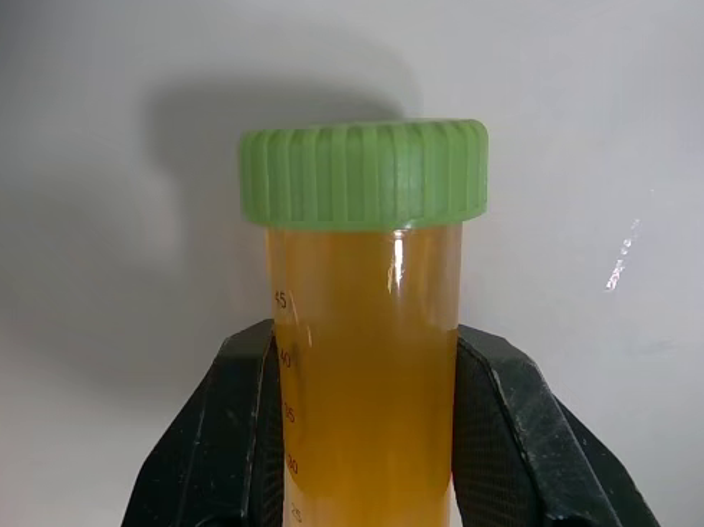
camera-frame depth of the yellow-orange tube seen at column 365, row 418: 83 mm
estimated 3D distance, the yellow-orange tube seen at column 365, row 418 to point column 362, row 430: 2 mm
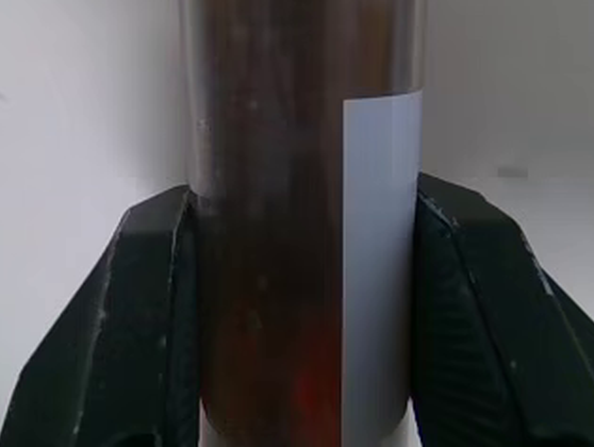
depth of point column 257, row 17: 70 mm
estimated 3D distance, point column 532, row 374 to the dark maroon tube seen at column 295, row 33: 36 mm
